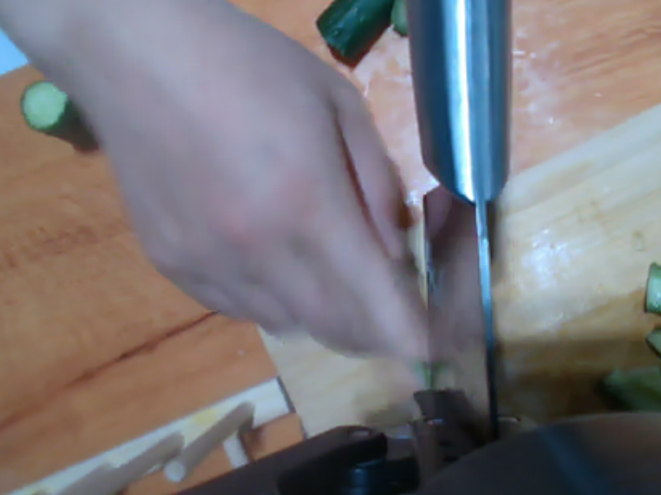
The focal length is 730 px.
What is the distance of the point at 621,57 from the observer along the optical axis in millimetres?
353

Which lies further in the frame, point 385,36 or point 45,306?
point 45,306

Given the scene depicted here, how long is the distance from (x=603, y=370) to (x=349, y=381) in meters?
0.119

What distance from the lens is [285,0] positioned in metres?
0.387

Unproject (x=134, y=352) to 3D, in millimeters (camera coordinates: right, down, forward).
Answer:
(-109, 59, 405)

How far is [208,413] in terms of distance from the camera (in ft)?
1.276

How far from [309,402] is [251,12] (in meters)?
0.209

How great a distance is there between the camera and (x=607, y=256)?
13.32 inches

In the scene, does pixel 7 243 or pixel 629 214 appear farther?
pixel 7 243

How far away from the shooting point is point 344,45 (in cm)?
36.1

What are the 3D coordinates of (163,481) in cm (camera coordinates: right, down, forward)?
(-9.2, 12.9, 40.3)

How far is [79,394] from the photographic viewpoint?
0.411 meters

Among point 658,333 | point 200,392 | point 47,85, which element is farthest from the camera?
point 200,392

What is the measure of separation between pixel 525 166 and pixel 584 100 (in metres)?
0.042

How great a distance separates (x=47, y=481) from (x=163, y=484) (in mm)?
65

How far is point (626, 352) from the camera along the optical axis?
33.7cm

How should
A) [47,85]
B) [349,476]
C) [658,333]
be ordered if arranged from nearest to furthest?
[349,476]
[658,333]
[47,85]

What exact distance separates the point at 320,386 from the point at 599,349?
0.133 metres

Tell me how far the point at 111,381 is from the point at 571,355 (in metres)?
0.245

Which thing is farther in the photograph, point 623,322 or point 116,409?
point 116,409

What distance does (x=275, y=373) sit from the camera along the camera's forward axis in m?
0.389

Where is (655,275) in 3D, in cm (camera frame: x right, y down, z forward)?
(14.6, 1.3, 33.1)

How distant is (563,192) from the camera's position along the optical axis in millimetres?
342
